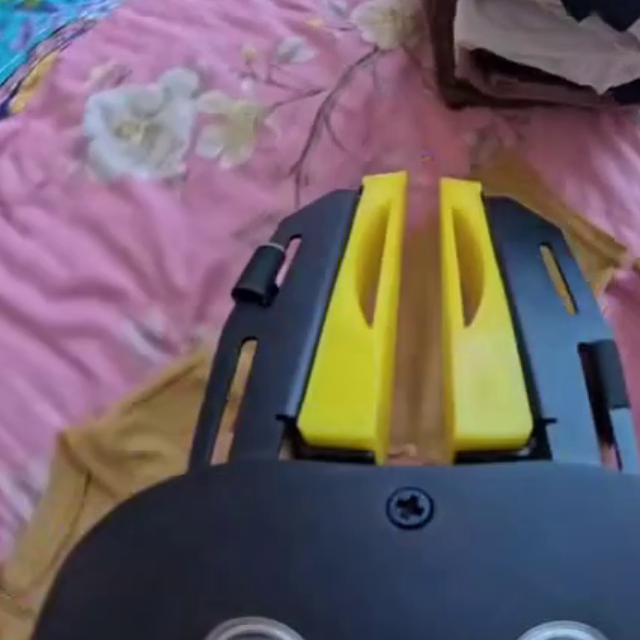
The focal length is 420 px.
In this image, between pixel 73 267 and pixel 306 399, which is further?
pixel 73 267

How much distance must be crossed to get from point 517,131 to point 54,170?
18.13 inches

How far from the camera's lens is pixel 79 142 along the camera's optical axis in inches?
13.86

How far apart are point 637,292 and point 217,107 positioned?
1.428ft

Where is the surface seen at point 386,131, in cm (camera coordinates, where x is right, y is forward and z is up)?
(5.8, 36.7, 17.4)

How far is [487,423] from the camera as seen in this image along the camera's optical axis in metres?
0.07

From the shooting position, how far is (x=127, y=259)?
0.34 meters

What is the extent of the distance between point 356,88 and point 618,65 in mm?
267

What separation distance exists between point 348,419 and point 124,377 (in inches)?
11.95

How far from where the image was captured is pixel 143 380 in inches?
12.97

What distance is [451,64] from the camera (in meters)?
0.38

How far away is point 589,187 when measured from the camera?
35.0cm

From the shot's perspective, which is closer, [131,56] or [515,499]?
[515,499]

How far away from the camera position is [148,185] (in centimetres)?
34.9

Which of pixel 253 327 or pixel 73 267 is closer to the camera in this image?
pixel 253 327

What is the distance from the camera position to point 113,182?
0.35 m

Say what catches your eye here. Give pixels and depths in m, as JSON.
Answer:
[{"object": "pink floral quilt", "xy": [151, 223], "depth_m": 0.344}, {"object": "yellow short sleeve", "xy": [107, 455], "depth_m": 0.308}]

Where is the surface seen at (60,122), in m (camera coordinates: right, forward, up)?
(-0.270, 0.363, 0.168)
